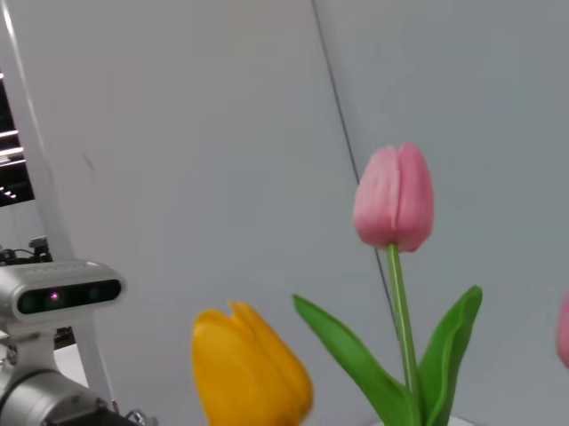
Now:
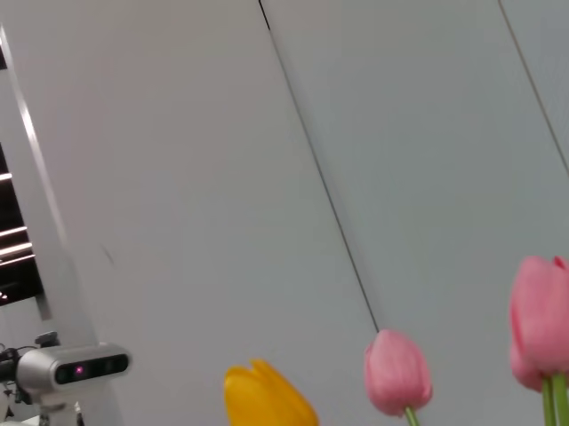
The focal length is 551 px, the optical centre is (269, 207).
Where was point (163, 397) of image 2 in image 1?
[145, 317]
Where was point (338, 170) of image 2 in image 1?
[353, 83]
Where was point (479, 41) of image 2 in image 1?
out of view
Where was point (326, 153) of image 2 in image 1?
[342, 63]
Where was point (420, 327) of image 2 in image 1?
[426, 262]
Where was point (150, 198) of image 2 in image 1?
[138, 101]
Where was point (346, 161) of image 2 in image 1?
[363, 72]
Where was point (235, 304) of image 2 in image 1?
[228, 225]
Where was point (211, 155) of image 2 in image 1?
[209, 56]
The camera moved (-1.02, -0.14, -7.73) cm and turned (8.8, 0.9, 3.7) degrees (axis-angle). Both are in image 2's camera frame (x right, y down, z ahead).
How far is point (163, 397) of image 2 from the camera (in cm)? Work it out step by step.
Match in image 1: (145, 317)
Lens distortion: small
With the camera's turn undone = (145, 317) rotated by (-8.8, -0.9, -3.7) degrees = (141, 418)
Disparity in x = 141 - 163 = -22 px
Pixels from centre = 141 - 269 = -128 px
Depth = (focal length * move right - pixels from centre * move ahead) / disparity = (551 * (-1.02) - (-128) * (-7.73)) / (-22) = (-562.02 - 989.44) / (-22) = -1551.46 / (-22) = 70.5 cm
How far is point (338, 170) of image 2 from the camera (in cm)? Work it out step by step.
Match in image 1: (353, 83)
Lens distortion: small
With the camera's turn undone = (353, 83) rotated by (-8.8, -0.9, -3.7) degrees = (337, 165)
Disparity in y = 165 - 170 = -5 px, too small to triangulate
Depth ~ 83.8 cm
